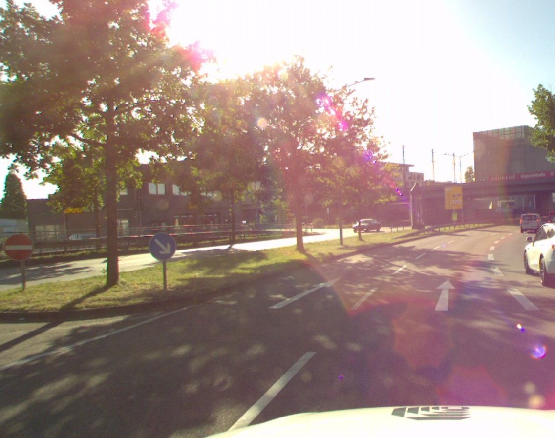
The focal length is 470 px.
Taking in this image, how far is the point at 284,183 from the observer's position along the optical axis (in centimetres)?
2155

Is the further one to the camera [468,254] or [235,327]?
[468,254]

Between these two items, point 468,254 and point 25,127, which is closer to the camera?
point 25,127

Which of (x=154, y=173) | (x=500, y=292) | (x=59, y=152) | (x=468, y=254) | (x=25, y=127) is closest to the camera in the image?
(x=500, y=292)

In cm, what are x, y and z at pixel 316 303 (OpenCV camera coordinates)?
(85, 167, 958)

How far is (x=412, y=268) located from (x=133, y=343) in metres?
11.2

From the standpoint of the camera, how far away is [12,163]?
481 inches

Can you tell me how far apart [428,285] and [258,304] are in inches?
176

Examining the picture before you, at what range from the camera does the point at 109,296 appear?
10.8m

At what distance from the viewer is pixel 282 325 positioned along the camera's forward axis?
306 inches

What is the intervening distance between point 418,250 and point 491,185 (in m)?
53.7

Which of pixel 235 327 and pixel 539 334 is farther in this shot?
pixel 235 327

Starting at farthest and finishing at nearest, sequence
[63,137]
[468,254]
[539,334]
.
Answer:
1. [468,254]
2. [63,137]
3. [539,334]

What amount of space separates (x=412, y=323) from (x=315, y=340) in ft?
5.64

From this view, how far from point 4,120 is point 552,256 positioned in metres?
11.2

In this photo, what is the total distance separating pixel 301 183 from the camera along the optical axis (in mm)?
21272

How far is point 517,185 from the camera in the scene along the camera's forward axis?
2742 inches

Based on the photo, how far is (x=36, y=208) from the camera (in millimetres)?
50058

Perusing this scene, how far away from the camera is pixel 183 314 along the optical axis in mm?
9397

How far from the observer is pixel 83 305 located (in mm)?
9868

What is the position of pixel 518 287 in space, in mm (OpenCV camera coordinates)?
(5848, 1677, 10516)

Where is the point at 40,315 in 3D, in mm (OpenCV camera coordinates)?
(-3753, 1631, 9646)

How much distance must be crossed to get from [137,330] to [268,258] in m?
12.5
